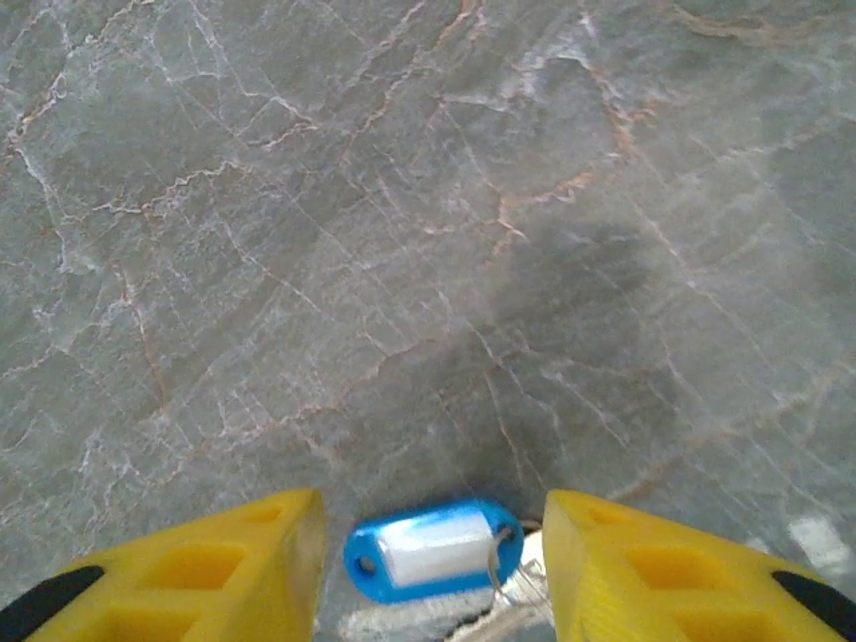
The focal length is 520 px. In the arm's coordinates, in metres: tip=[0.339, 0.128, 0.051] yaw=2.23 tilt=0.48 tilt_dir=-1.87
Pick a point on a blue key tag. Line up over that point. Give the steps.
Blue key tag: at (420, 554)
Spot straight below the gripper: (476, 452)
Offset right in the image ≈ -0.013 m
Offset up in the image ≈ -0.024 m
Image right, in the arm's axes = (cos(yaw), sin(yaw)) = (cos(2.23), sin(2.23)) = (-0.612, 0.790)
Image up, in the arm's axes = (-sin(yaw), cos(yaw)) = (-0.790, -0.612)
Move = offset right · image right + offset up · image up = -0.013 · (-0.612, 0.790) + (-0.024) · (-0.790, -0.612) = (0.027, 0.004) m
Goal = tip + move = (0.339, 0.128) + (0.027, 0.004) = (0.366, 0.132) m
Length of the move = √(0.027² + 0.004²) = 0.027 m
Lined up already (within 0.02 m)? 0.027 ≥ 0.02, so no
